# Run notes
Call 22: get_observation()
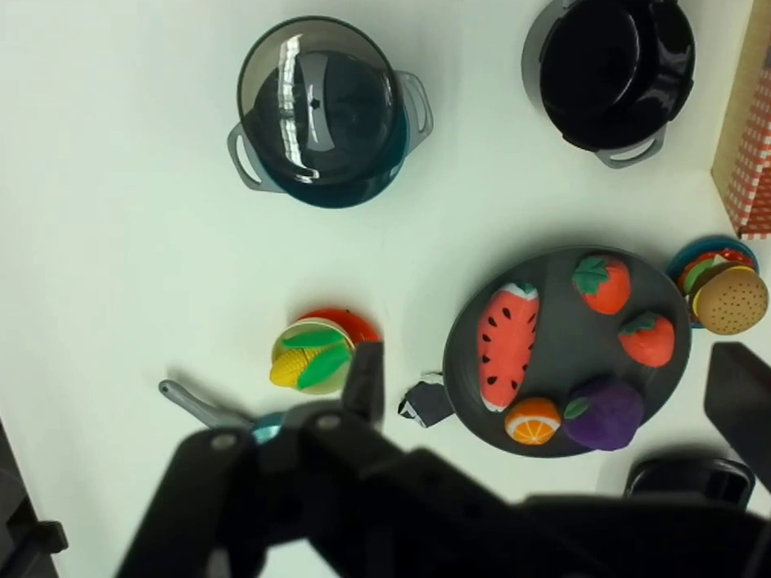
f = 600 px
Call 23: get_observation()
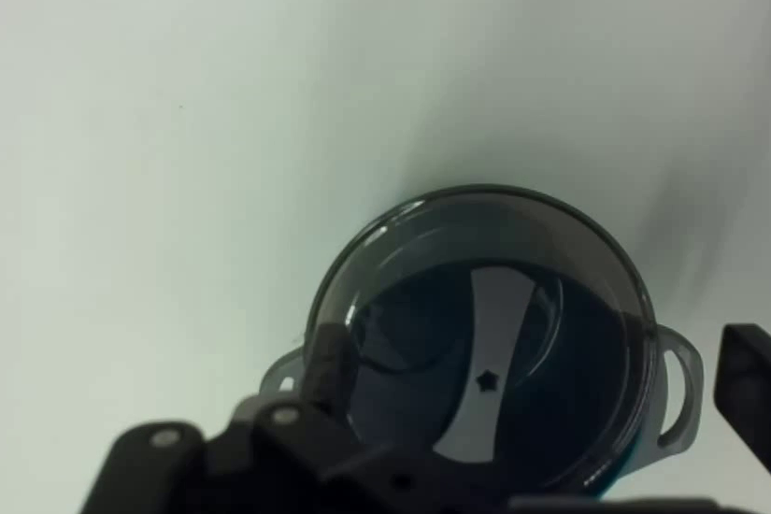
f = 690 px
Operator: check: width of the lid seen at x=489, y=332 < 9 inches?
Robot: Yes.
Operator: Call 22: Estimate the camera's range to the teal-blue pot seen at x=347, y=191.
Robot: 17.4 inches.
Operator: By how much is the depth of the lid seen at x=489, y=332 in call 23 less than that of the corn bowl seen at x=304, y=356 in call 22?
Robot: 13.7 inches.
